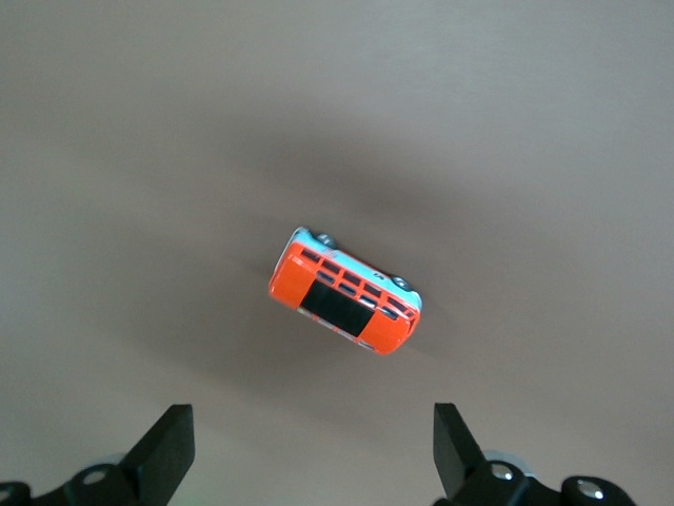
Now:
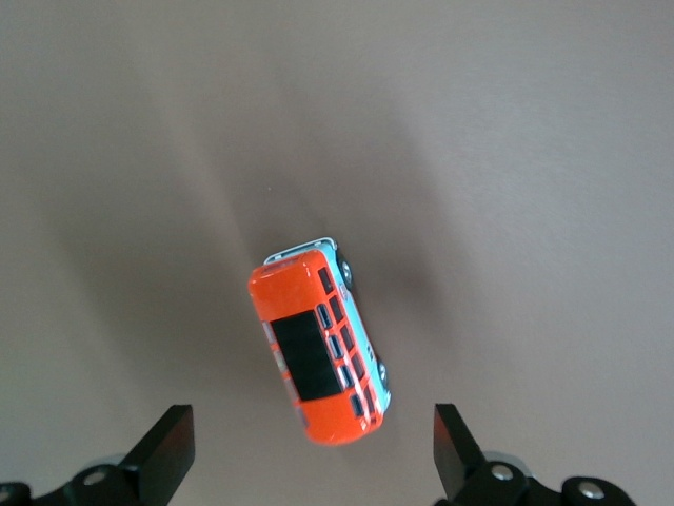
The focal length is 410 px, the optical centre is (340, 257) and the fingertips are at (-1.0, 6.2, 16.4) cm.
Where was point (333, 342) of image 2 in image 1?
[343, 287]
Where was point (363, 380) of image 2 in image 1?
[383, 295]
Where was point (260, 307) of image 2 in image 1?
[288, 302]
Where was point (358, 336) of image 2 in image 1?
[361, 272]
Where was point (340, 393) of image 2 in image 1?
[372, 313]
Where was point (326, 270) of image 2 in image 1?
[307, 248]
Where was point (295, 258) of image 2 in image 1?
[283, 258]
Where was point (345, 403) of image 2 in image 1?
[381, 316]
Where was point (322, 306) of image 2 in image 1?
[320, 271]
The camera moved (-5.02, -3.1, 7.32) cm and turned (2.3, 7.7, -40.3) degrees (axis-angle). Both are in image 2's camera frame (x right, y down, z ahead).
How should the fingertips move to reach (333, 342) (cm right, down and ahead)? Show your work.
In image 1: (343, 287)
Lens distortion: small
With the camera's turn undone = (343, 287) rotated by (-2.3, -7.7, 40.3) degrees = (266, 279)
Shift in x = 266 - 333 = -67 px
Pixels from centre = 266 - 340 = -74 px
Depth = (focal length * move right - pixels from centre * move ahead) / shift = (410 * (-5.02) - (-74) * 7.32) / (-67) = (-2058.2 - (-541.68)) / (-67) = -1516.52 / (-67) = 22.6 cm
Right of the camera = (x - centre x) * depth / focal length = (333 - 340) * 22.6 / 410 = -0.4 cm
Down from the camera = (y - centre y) * depth / focal length = (342 - 257) * 22.6 / 410 = 4.7 cm
Offset = (right, down, depth) - fingertips = (-0.4, 4.7, 22.6) - (-1.0, 6.2, 16.4) = (0.6, -1.5, 6.2) cm
Would closing now pinch that exact spot? no
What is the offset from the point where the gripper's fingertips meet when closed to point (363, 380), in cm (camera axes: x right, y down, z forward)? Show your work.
In image 1: (383, 295)
Lens distortion: small
With the camera's turn undone = (383, 295) rotated by (-2.3, -7.7, 40.3) degrees = (292, 311)
Shift in x = 292 - 363 = -71 px
Pixels from centre = 292 - 340 = -48 px
Depth = (focal length * move right - pixels from centre * move ahead) / shift = (410 * (-5.02) - (-48) * 7.32) / (-71) = (-2058.2 - (-351.36)) / (-71) = -1706.84 / (-71) = 24.0 cm
Right of the camera = (x - centre x) * depth / focal length = (363 - 340) * 24.0 / 410 = 1.3 cm
Down from the camera = (y - centre y) * depth / focal length = (380 - 257) * 24.0 / 410 = 7.2 cm
Offset = (right, down, depth) - fingertips = (1.3, 7.2, 24.0) - (-1.0, 6.2, 16.4) = (2.3, 1.0, 7.6) cm
Would closing now pinch that exact spot? no
